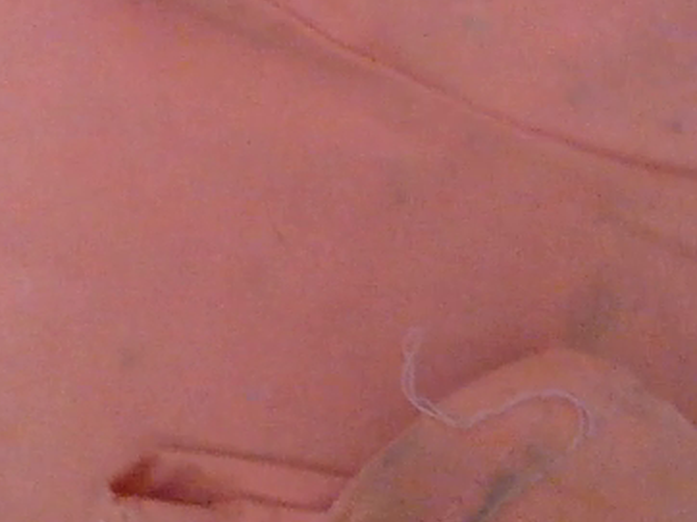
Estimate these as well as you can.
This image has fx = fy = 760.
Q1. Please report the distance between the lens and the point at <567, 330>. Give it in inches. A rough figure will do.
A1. Depth: 5 in.

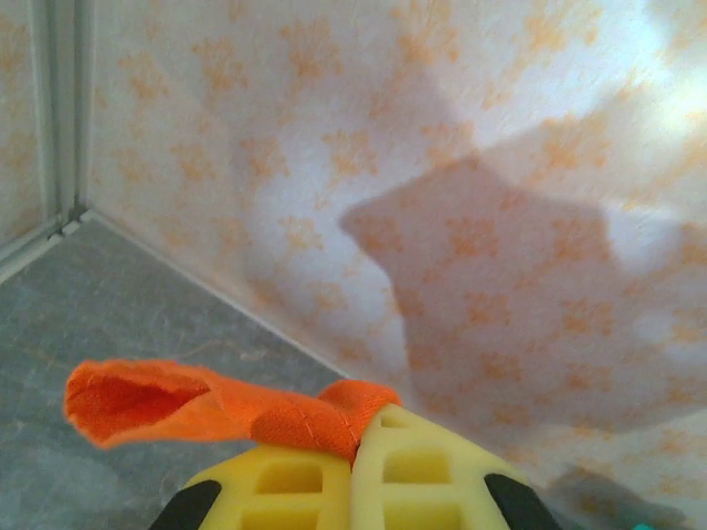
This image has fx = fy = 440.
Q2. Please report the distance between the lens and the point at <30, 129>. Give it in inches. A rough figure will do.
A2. Depth: 18 in.

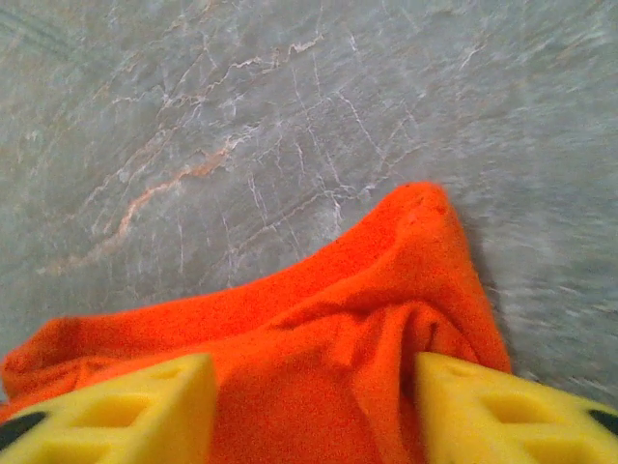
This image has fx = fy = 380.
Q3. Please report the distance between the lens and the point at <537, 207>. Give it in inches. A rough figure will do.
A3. Depth: 4 in.

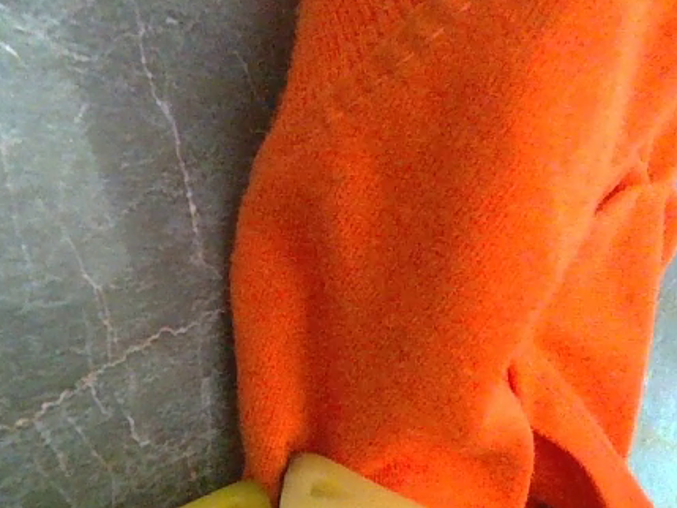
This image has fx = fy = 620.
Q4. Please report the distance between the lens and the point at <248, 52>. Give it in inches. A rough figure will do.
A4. Depth: 3 in.

